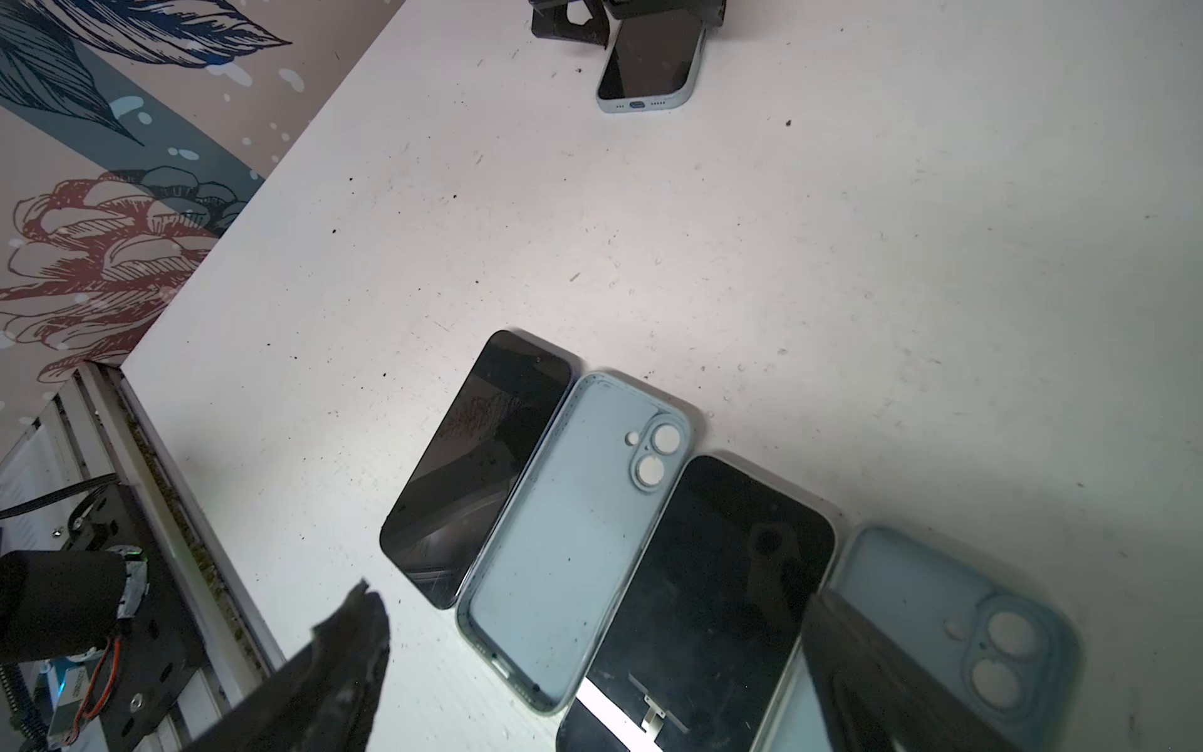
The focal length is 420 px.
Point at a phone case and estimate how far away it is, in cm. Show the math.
Pixel: (545, 588)
Edge pixels: (506, 510), (632, 571)
Span in pixels = √((632 - 506)² + (571 - 510)²) = 140 px
Actual span ≈ 7.7 cm
Distance from the camera = focal length × actual span / span in pixels = 420 × 7.7 / 140 = 23.1 cm
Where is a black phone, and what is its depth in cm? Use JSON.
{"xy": [520, 380], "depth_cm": 25.9}
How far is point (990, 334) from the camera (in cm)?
19.3
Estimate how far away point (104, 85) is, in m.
0.411
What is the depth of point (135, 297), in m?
0.484
